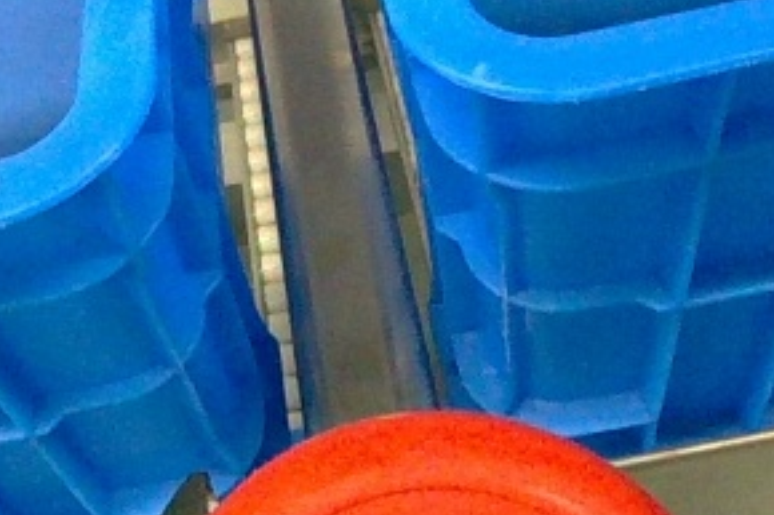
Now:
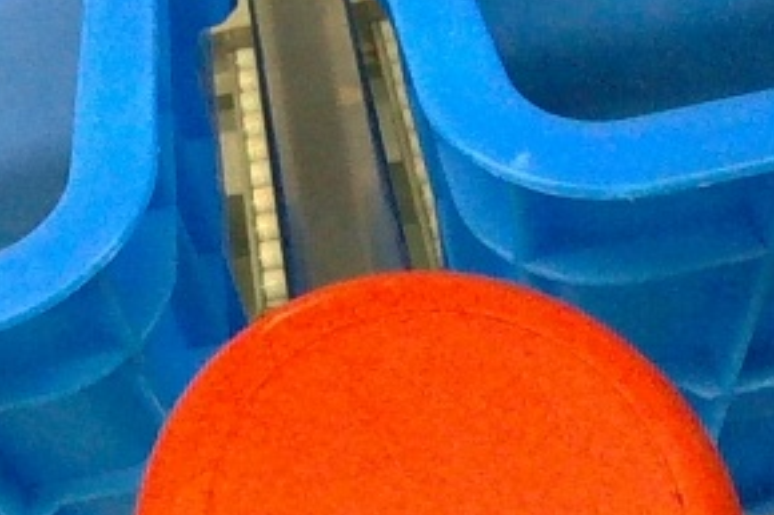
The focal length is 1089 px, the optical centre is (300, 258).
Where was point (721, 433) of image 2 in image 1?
[677, 351]
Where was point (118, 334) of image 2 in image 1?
[119, 237]
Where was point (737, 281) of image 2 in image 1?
[681, 192]
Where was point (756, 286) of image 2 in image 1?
[698, 196]
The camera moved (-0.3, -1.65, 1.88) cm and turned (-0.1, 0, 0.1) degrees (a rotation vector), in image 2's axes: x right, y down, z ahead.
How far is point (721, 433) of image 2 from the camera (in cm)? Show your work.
Same point in image 1: (677, 351)
Lens distortion: small
With the camera's turn undone = (677, 351) rotated by (0.1, 0, -0.1) degrees = (677, 348)
Parallax in y = 348 - 433 = -85 px
Pixels from centre = 348 - 258 = 90 px
Depth = (focal length * move down - pixels from centre * move ahead) / parallax = (1089 * (-1.65) - 90 * 1.88) / (-85) = (-1796.85 - 169.2) / (-85) = -1966.05 / (-85) = 23.1 cm
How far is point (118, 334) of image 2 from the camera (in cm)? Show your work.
Same point in image 1: (119, 237)
Lens distortion: small
With the camera's turn undone = (119, 237) rotated by (0.1, 0, -0.1) degrees = (119, 235)
Parallax in y = 235 - 334 = -99 px
Pixels from centre = 235 - 258 = -23 px
Depth = (focal length * move down - pixels from centre * move ahead) / parallax = (1089 * (-1.65) - (-23) * 1.88) / (-99) = (-1796.85 - (-43.24)) / (-99) = -1753.61 / (-99) = 17.7 cm
